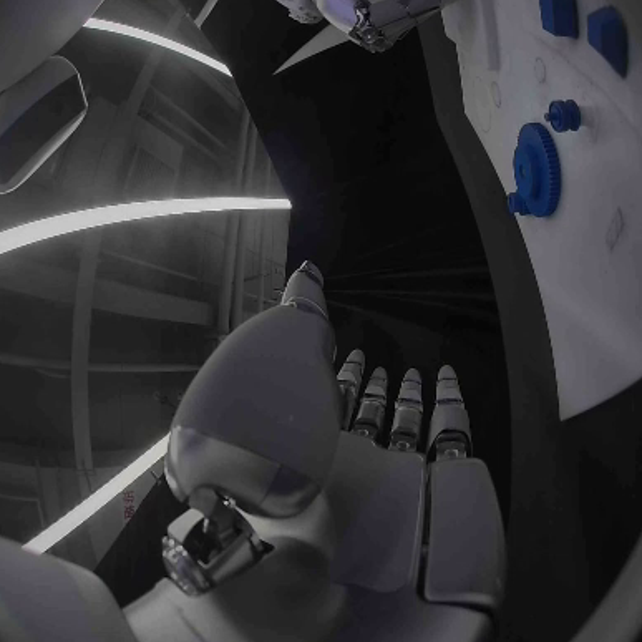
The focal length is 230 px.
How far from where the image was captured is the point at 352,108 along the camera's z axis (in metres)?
1.026

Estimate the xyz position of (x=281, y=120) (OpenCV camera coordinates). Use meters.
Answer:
(-0.243, -1.016, 1.191)

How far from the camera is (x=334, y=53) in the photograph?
78.9cm

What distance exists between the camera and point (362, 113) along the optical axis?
3.407ft

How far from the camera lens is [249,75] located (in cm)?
95.6

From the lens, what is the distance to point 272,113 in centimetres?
115.7

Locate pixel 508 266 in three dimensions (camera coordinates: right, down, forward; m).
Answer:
(0.232, -0.048, 0.221)

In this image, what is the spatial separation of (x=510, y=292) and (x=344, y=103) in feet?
3.995

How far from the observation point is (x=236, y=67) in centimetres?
91.9

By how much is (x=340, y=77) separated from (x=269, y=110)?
50.5 centimetres

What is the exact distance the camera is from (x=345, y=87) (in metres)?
0.927

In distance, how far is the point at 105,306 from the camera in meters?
1.338

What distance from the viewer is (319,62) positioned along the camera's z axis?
0.838 m

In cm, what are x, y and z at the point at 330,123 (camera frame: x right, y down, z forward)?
(7.1, -93.1, 113.4)
